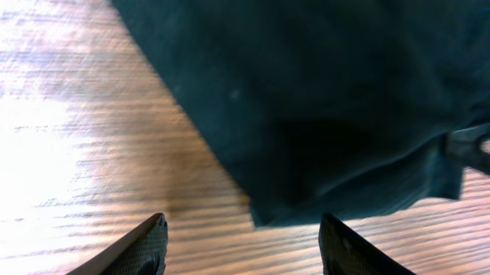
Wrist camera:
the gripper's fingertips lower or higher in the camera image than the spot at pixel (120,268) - Higher.
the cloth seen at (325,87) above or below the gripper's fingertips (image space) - Above.
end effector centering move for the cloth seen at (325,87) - 1 inch to the right, then 2 inches up.
